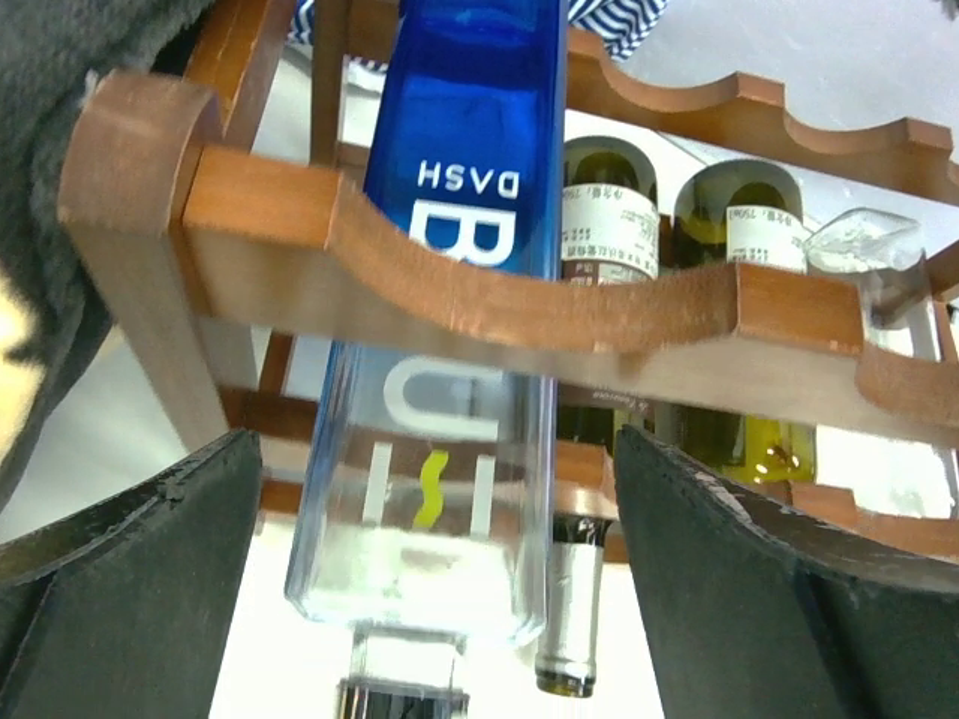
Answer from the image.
Q: In the camera's view, which direction should the gripper travel to get farther from the wine bottle at (609, 171), left or right?
A) right B) left
A: B
Q: Compared with the left side of the image, does the right side show more or less of the wine rack at (234, 240)?
A) less B) more
A: A
